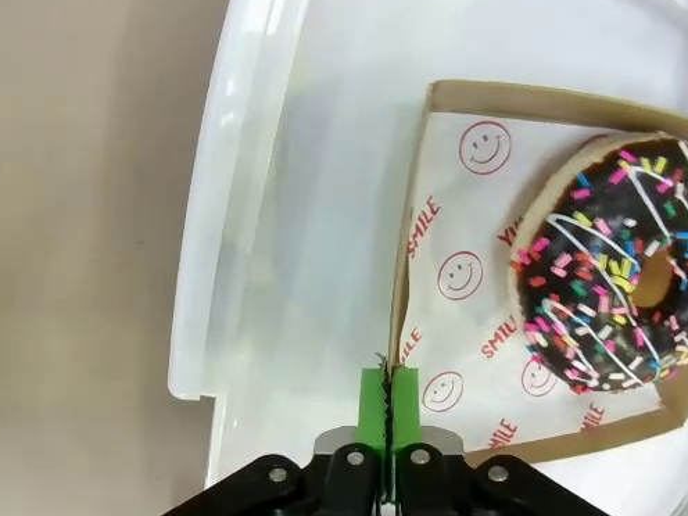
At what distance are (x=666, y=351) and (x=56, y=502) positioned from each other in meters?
0.266

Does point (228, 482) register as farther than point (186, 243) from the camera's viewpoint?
No

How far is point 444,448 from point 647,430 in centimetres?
13.8

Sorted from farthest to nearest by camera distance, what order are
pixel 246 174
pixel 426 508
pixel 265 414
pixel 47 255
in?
pixel 265 414
pixel 47 255
pixel 246 174
pixel 426 508

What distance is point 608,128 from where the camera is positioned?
0.489 feet

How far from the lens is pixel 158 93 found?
0.447 ft

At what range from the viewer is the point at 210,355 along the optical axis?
0.465ft

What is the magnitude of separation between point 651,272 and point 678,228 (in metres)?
0.018

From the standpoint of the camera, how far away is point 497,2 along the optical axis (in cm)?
13.0

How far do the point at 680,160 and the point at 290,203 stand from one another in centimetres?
12.1

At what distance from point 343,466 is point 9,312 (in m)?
0.135

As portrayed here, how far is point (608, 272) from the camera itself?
0.134 m

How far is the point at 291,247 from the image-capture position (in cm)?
15.2

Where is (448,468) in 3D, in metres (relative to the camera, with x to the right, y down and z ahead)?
(0.023, 0.047, 0.103)

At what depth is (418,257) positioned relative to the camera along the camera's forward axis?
159 mm

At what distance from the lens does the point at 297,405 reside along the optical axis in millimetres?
176

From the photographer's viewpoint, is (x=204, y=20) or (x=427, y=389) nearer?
(x=204, y=20)

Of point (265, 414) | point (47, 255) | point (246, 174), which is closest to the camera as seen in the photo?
point (246, 174)

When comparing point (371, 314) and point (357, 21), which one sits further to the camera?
point (371, 314)

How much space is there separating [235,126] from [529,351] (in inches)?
5.31

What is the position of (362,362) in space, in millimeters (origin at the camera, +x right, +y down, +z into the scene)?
(6, 37, 173)

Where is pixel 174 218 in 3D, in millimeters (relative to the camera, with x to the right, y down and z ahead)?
(-53, -12, 151)

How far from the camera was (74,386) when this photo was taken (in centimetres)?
16.8
